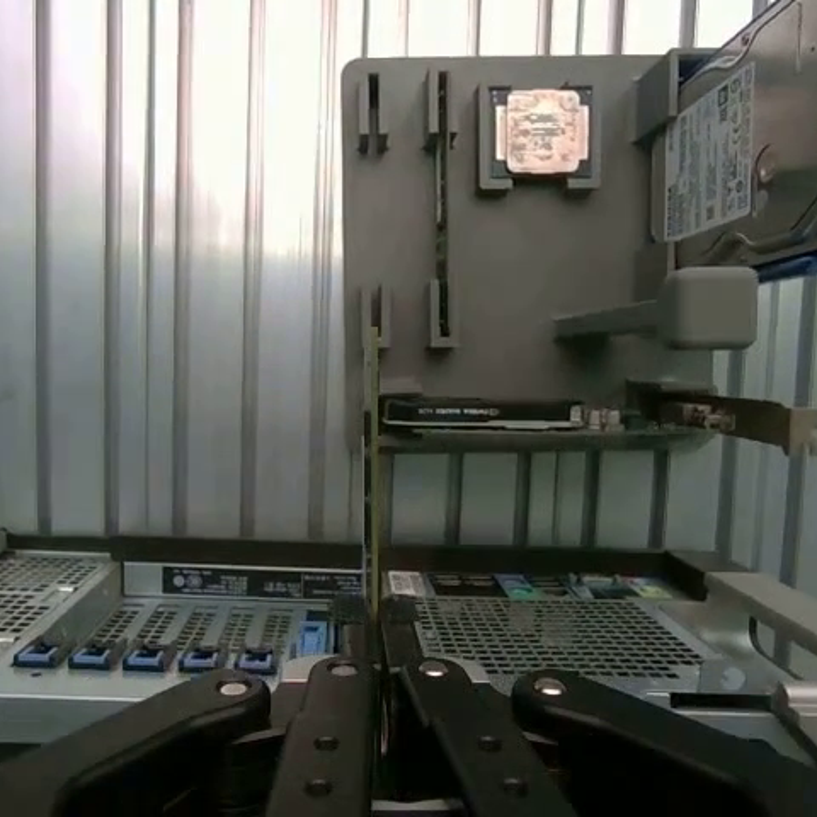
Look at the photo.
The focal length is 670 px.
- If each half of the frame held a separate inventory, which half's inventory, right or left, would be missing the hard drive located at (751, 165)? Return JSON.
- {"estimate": "left"}
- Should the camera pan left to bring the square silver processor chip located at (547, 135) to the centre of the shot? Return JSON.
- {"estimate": "no"}
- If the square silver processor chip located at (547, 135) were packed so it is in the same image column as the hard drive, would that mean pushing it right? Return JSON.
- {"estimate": "yes"}
